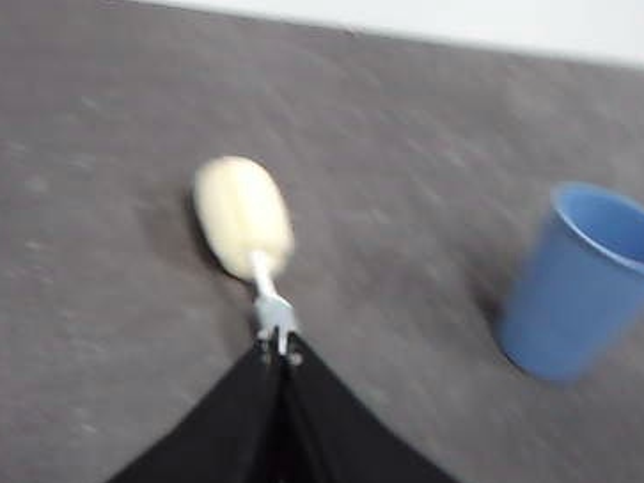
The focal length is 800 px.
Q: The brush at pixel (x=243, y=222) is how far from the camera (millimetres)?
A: 477 millimetres
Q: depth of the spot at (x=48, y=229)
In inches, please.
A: 18.8 inches
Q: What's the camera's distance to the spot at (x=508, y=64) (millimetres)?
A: 974 millimetres
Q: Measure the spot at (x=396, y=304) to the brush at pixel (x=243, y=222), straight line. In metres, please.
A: 0.123 metres
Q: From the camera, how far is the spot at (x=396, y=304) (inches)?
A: 21.1 inches
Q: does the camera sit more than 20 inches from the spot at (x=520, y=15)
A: Yes
